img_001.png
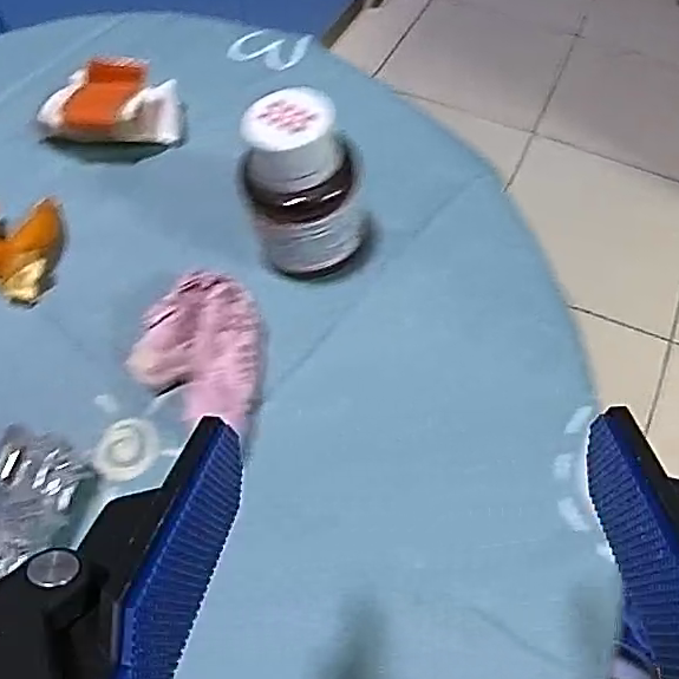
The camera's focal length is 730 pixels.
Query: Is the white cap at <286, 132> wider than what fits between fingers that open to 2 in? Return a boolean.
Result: false
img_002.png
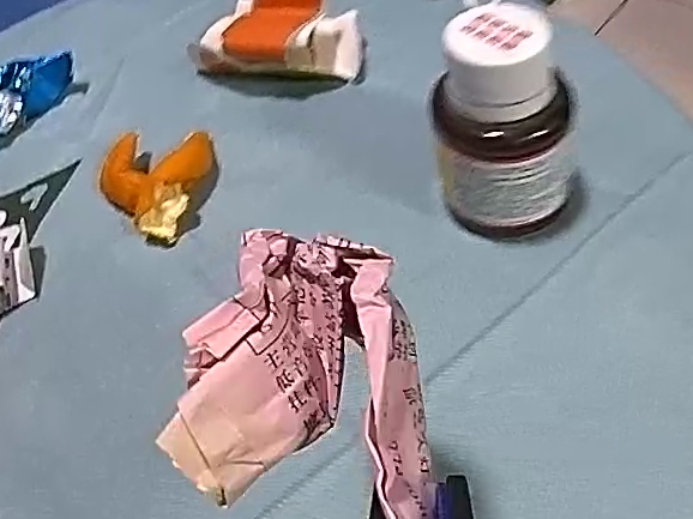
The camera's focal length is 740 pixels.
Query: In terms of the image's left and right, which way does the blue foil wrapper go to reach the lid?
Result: right
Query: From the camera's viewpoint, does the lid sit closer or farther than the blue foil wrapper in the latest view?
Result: closer
